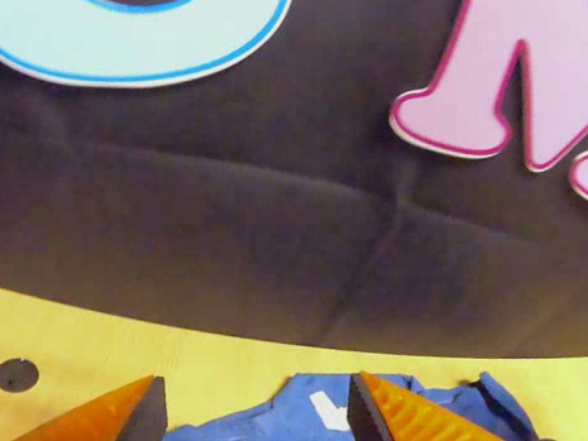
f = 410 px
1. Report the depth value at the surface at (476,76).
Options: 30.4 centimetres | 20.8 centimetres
30.4 centimetres
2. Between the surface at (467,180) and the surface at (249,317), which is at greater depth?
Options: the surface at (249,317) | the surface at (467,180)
the surface at (249,317)
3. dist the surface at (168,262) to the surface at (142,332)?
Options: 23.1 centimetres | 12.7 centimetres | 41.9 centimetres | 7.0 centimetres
12.7 centimetres
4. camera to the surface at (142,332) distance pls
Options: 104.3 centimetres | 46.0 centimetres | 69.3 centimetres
46.0 centimetres
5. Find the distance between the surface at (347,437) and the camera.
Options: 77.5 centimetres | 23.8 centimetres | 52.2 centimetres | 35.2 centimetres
35.2 centimetres
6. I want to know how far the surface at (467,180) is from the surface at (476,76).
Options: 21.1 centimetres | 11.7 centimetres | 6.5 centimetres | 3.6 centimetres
11.7 centimetres
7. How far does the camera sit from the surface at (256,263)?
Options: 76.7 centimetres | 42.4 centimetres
42.4 centimetres
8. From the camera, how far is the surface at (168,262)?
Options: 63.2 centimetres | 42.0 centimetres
42.0 centimetres
